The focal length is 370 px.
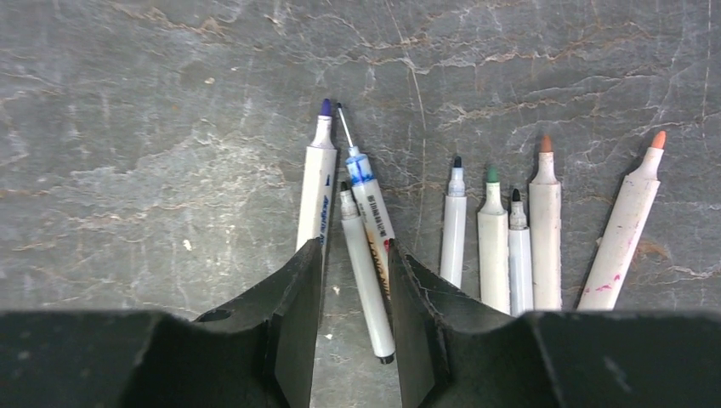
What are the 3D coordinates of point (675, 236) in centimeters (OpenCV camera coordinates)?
(14.5, 1.4, 16.6)

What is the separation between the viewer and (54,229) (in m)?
0.170

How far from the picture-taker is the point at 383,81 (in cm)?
15.7

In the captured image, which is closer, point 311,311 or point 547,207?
point 311,311

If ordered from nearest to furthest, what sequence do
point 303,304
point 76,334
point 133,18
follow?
1. point 76,334
2. point 303,304
3. point 133,18

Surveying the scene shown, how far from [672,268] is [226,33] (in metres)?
0.226

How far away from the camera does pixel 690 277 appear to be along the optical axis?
16.9 centimetres

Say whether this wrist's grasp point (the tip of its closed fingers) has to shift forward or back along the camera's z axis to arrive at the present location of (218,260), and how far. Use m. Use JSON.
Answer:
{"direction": "forward", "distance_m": 0.022}

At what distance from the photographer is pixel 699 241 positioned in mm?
166

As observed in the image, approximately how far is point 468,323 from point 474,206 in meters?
0.105

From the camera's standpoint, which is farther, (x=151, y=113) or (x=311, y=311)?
(x=151, y=113)

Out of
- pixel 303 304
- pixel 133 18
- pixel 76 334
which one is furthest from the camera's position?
pixel 133 18

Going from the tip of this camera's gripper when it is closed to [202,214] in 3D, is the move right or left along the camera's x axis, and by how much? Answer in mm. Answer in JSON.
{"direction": "left", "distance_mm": 70}

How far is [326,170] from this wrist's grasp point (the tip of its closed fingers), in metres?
0.035

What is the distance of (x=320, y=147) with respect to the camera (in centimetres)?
15.6

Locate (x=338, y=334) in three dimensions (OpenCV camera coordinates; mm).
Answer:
(-10, 62, 177)

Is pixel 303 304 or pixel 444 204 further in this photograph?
pixel 444 204

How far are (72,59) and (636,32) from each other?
0.240 meters

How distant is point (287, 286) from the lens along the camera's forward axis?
9.3 cm

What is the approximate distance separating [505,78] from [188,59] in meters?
0.136

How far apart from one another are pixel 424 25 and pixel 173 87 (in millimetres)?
111

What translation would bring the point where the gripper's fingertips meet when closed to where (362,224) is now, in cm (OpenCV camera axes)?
(0.3, -0.8, 1.3)

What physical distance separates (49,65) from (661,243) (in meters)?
0.284

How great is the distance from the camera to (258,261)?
171mm

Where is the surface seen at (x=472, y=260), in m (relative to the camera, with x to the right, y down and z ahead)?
(0.052, 0.025, 0.169)

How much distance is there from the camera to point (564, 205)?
0.164 meters

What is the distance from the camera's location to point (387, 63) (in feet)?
0.510
